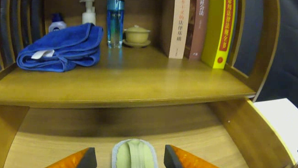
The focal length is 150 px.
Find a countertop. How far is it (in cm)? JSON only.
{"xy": [124, 85], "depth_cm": 24.0}
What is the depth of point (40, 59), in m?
0.26
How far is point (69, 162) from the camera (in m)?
0.11
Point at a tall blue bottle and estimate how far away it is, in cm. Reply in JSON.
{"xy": [115, 21], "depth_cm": 41.3}
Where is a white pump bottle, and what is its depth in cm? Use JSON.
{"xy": [89, 12], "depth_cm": 40.4}
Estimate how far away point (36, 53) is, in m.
0.26
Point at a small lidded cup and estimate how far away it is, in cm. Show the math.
Pixel: (136, 35)
Endpoints: (125, 36), (149, 36)
Apparent size = 149 − 125 = 24 px
True size ≈ 7.3 cm
Depth = focal length × true size ÷ apparent size = 150 × 7.3 ÷ 24 = 45.6 cm
